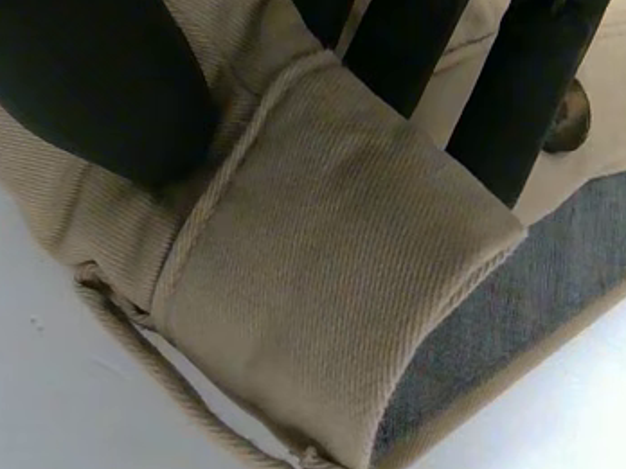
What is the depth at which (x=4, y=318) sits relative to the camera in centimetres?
11.4

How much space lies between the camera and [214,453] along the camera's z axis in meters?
0.124

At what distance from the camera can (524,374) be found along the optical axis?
157mm

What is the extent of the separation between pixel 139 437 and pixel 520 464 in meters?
0.081

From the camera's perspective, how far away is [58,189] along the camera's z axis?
10.8 cm

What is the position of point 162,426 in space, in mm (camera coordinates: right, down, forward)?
(-26, 33, 121)

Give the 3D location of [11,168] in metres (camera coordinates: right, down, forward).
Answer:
(-0.047, -0.010, 0.108)

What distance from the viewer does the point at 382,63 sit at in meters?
0.140

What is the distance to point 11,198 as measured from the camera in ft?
0.390

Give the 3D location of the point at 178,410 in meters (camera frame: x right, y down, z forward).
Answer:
(-0.023, 0.030, 0.123)

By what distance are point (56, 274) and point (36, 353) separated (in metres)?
0.014

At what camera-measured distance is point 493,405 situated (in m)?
0.155

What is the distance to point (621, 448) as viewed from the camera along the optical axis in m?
0.165

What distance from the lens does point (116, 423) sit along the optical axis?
0.118 meters
